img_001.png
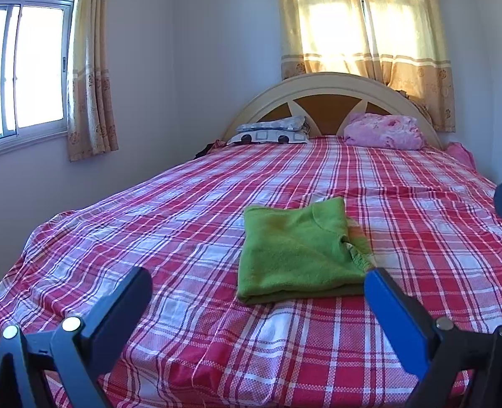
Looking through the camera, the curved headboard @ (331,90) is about 184.0 cm away.
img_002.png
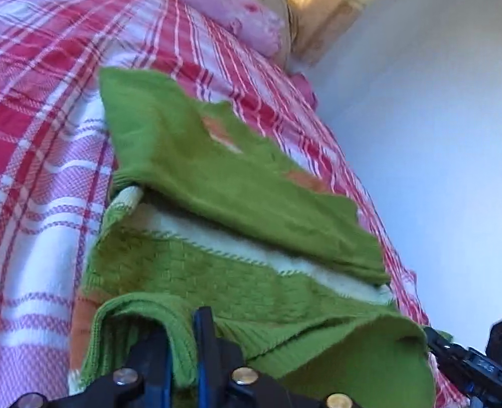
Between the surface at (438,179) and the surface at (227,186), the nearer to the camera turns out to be the surface at (227,186).
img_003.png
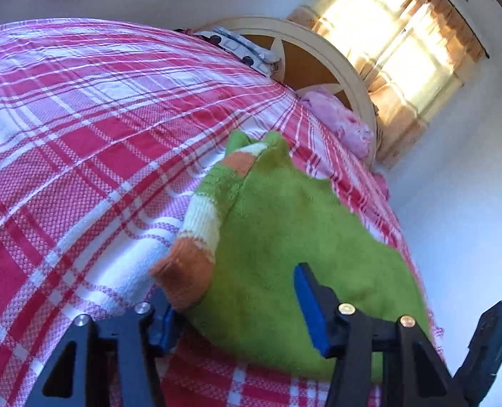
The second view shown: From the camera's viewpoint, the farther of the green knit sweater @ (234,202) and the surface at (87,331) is the green knit sweater @ (234,202).
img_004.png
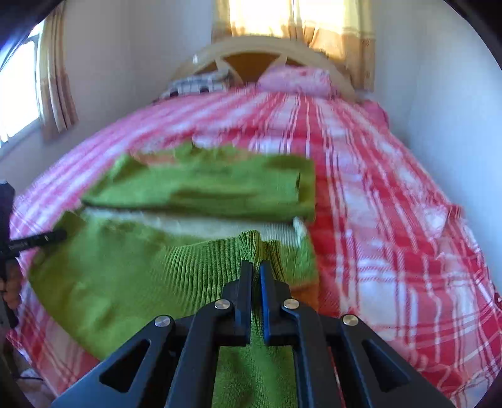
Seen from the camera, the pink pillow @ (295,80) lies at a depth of 106.0 cm.
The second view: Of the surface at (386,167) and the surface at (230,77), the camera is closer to the surface at (230,77).
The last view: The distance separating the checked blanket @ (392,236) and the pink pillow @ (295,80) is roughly 128.7 cm.
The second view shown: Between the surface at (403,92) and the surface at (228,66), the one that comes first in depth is the surface at (228,66).
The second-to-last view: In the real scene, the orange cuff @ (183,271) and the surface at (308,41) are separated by 183.9 cm, point to point.
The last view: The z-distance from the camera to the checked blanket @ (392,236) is 19.7 cm.
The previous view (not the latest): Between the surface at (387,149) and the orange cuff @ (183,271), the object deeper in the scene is the surface at (387,149).
